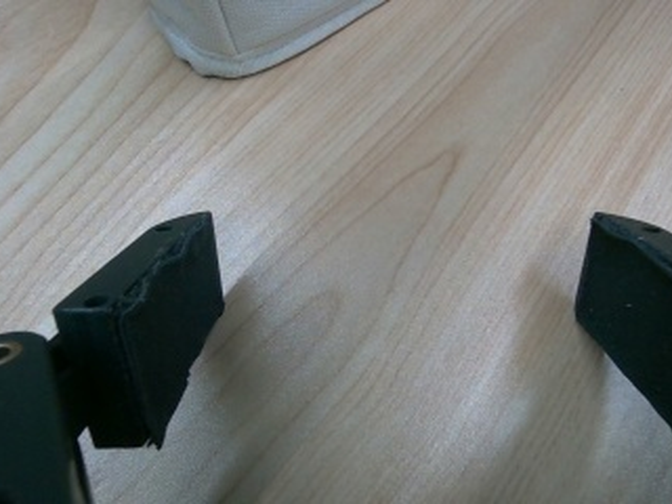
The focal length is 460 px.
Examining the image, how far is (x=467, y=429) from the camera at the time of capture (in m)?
0.090

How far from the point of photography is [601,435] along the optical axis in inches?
3.47

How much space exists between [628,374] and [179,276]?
0.250 feet

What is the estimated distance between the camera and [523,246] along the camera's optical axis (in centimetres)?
10.6

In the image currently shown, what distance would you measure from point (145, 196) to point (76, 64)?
0.052 m

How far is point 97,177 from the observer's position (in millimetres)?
120

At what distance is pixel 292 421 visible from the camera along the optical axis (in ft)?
0.306

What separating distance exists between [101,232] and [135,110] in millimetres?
37

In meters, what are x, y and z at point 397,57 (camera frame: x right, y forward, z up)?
(0.018, 0.132, 0.057)

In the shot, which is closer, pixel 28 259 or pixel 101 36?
pixel 28 259

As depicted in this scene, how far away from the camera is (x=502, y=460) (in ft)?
0.287

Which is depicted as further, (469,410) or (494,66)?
(494,66)

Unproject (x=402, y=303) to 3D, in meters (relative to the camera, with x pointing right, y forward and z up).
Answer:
(0.015, 0.102, -0.012)

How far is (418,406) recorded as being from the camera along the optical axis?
9.3 cm

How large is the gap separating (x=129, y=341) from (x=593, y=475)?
87 millimetres

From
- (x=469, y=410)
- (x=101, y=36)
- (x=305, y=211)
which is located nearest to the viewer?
(x=469, y=410)

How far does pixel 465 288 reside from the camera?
0.337 feet

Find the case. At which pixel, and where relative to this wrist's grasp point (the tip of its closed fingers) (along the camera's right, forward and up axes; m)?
(246, 36), offset (-0.041, 0.011, 0.059)
